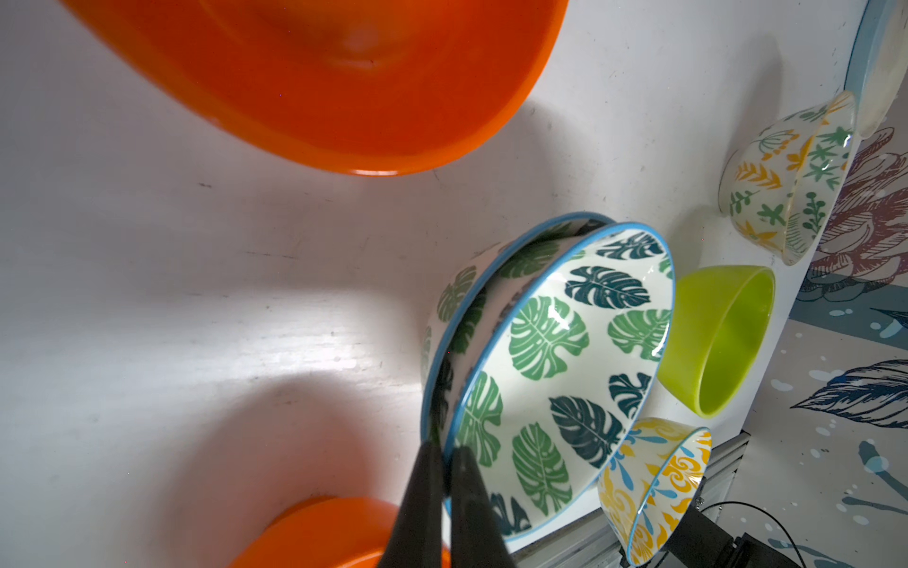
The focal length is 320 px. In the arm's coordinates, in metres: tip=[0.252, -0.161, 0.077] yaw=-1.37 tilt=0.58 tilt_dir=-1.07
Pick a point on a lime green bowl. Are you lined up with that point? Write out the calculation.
Lime green bowl: pixel (723, 298)
Spot straight below the gripper: (374, 356)
Offset right in the picture ≈ 0.215 m
Offset up in the picture ≈ 0.002 m
Picture right, in the arm's axes = (cos(yaw), sin(yaw)) = (cos(-1.37), sin(-1.37)) = (0.199, -0.980)
Picture up, in the arm's axes = (-sin(yaw), cos(yaw)) = (0.980, 0.199)
Move = offset right × picture right + offset up × picture up = 0.215 × (0.199, -0.980) + 0.002 × (0.980, 0.199) = (0.045, -0.210) m
Target = tip + move = (0.252, -0.161) + (0.045, -0.210) = (0.297, -0.371) m
Length of the move = √(0.045² + (-0.210)²) = 0.215 m
Lined up (within 0.02 m)? 0.215 ≥ 0.02, so no
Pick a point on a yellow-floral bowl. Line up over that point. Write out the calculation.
Yellow-floral bowl: pixel (650, 478)
Spot straight below the gripper: (374, 356)
Offset right in the picture ≈ 0.181 m
Offset up in the picture ≈ -0.124 m
Picture right, in the arm's axes = (cos(yaw), sin(yaw)) = (cos(-1.37), sin(-1.37)) = (0.199, -0.980)
Picture up, in the arm's axes = (-sin(yaw), cos(yaw)) = (0.980, 0.199)
Move = offset right × picture right + offset up × picture up = 0.181 × (0.199, -0.980) + (-0.124) × (0.980, 0.199) = (-0.086, -0.202) m
Target = tip + move = (0.252, -0.161) + (-0.086, -0.202) = (0.166, -0.363) m
Length of the move = √((-0.086)² + (-0.202)²) = 0.220 m
Already lined up (within 0.02 m)? 0.220 ≥ 0.02, so no
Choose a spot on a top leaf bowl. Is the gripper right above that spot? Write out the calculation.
Top leaf bowl: pixel (559, 381)
Spot straight below the gripper: (374, 356)
Offset right in the picture ≈ 0.086 m
Offset up in the picture ≈ -0.023 m
Picture right, in the arm's axes = (cos(yaw), sin(yaw)) = (cos(-1.37), sin(-1.37)) = (0.199, -0.980)
Picture up, in the arm's axes = (-sin(yaw), cos(yaw)) = (0.980, 0.199)
Move = offset right × picture right + offset up × picture up = 0.086 × (0.199, -0.980) + (-0.023) × (0.980, 0.199) = (-0.005, -0.089) m
Target = tip + move = (0.252, -0.161) + (-0.005, -0.089) = (0.247, -0.250) m
Length of the move = √((-0.005)² + (-0.089)²) = 0.089 m
Lined up (within 0.02 m)? 0.089 ≥ 0.02, so no
